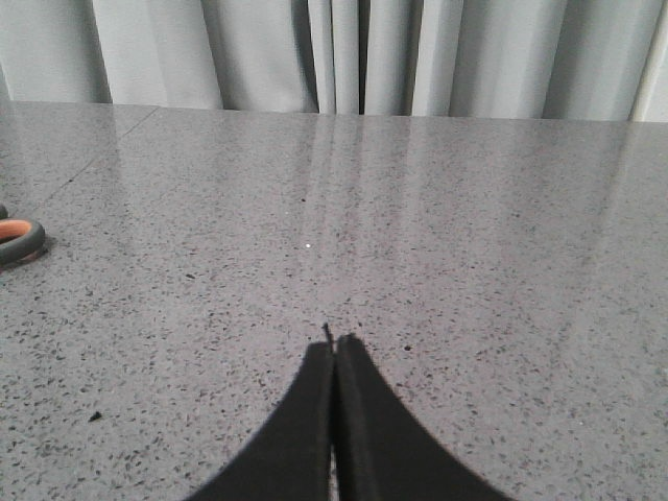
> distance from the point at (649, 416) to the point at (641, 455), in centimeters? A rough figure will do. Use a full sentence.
A string stretched from the point at (649, 416) to the point at (641, 455) would measure 2 centimetres.
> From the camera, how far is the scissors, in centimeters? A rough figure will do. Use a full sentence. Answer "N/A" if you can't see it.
The estimated depth of the scissors from the camera is 29 centimetres.
